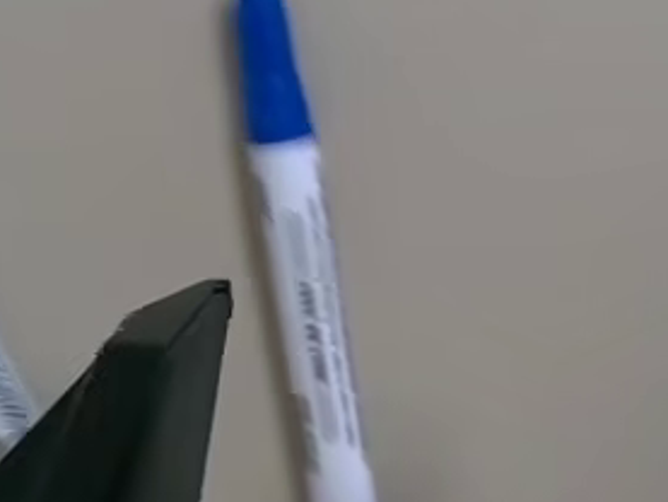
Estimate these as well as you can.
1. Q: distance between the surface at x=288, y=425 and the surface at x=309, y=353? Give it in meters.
0.020 m
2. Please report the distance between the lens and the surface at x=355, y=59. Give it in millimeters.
201 mm
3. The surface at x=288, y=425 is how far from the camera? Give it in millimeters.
221 mm
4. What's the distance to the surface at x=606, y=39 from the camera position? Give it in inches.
7.9 in
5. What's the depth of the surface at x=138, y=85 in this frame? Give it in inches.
7.9 in
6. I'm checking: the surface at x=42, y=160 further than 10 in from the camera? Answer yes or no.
No
